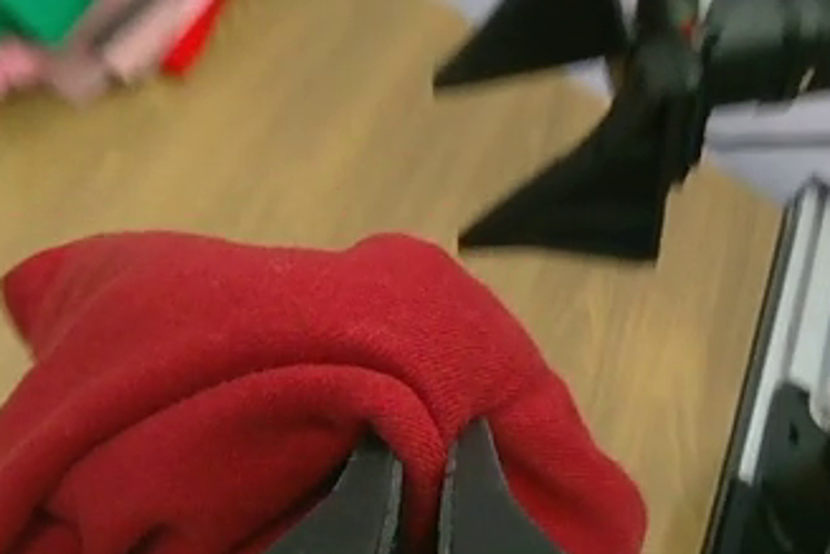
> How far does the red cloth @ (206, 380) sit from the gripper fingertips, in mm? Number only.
37
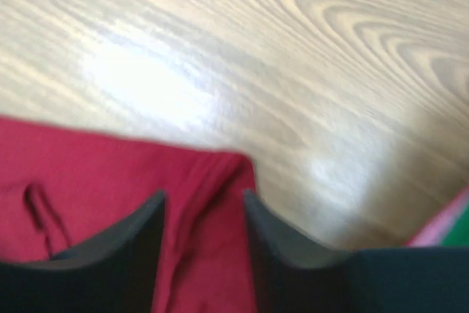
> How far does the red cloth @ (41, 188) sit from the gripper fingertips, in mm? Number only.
141
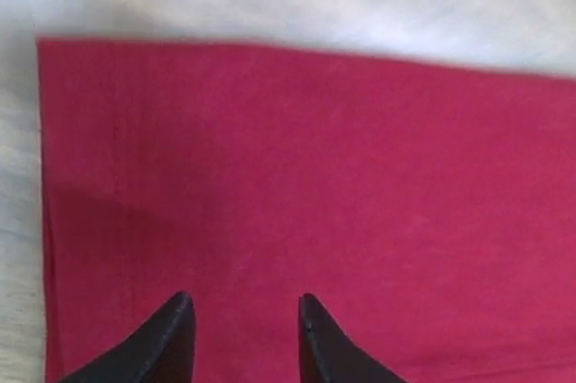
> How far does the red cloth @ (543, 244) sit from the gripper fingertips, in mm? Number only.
120
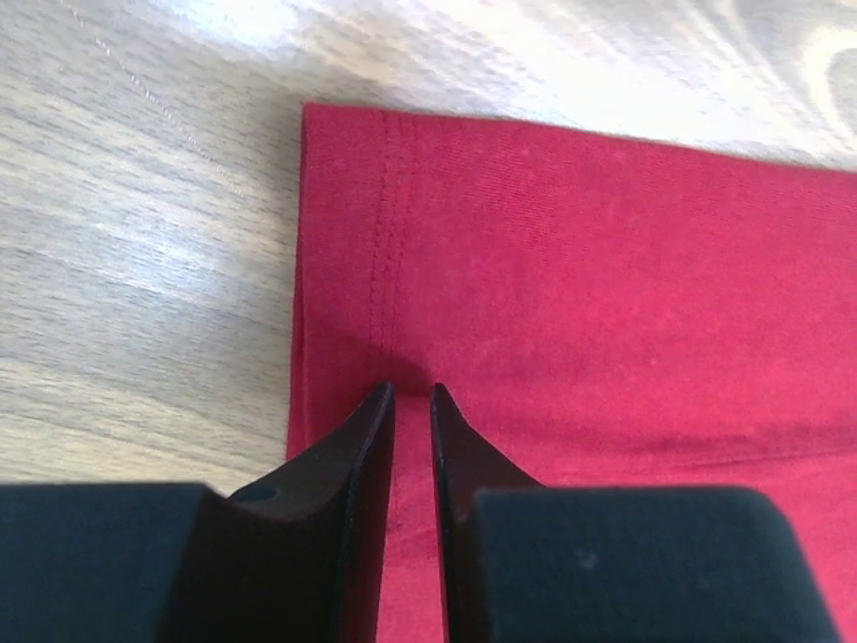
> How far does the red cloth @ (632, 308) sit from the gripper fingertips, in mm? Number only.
71
